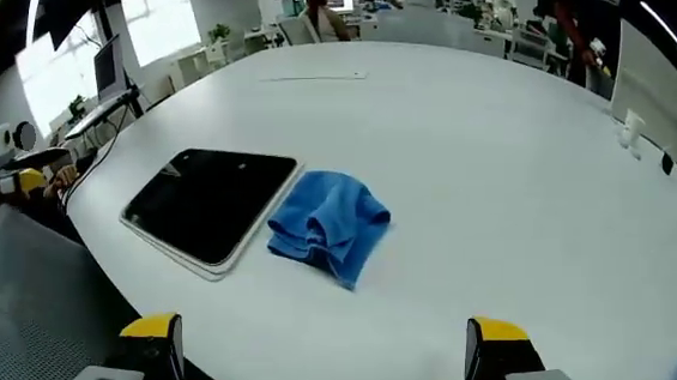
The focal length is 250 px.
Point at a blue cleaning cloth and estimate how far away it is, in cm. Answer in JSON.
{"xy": [327, 227], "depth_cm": 17.3}
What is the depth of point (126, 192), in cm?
33.1
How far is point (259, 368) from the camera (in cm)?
13.8
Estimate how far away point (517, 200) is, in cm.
20.2
